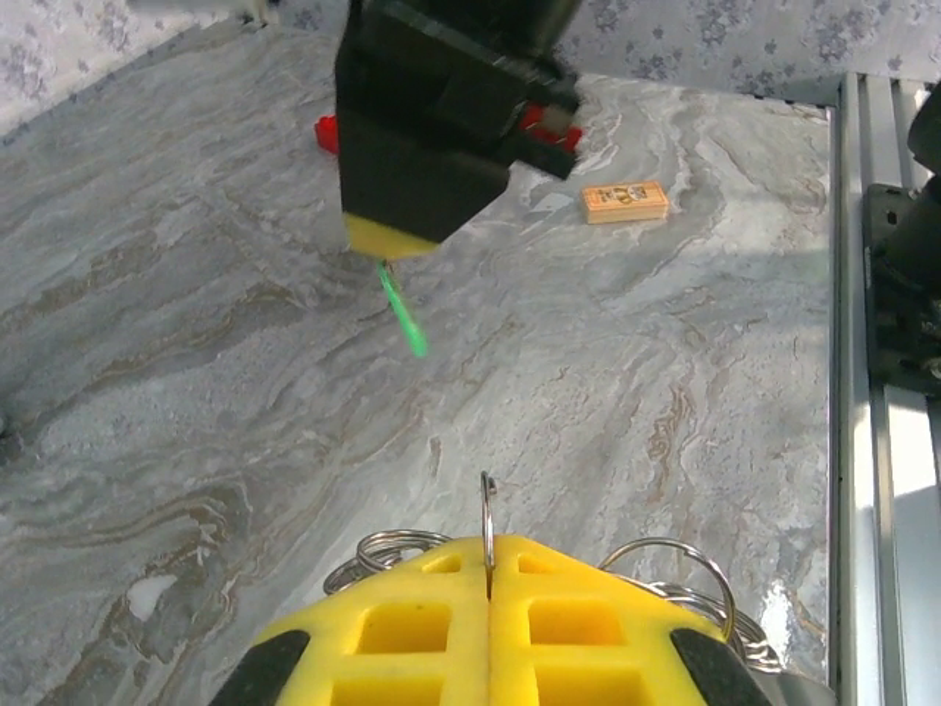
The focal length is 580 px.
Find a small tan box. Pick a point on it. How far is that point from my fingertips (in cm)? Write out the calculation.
Where the fingertips would meet: pixel (485, 571), depth ~ 9.3 cm
Small tan box: pixel (624, 203), depth ~ 42.5 cm
Ahead = object depth - fingertip depth = 42.5 - 9.3 = 33.2 cm
Right of the fingertips ~ 10.7 cm
Down from the fingertips ~ -14.6 cm
Total distance = sqrt(ahead**2 + right**2 + down**2) = sqrt(33.2**2 + 10.7**2 + (-14.6)**2) = 37.8 cm
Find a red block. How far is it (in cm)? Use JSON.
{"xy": [552, 140], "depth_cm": 16.1}
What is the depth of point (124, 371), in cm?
35.2
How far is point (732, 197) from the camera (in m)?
0.449
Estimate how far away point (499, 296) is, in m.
0.386
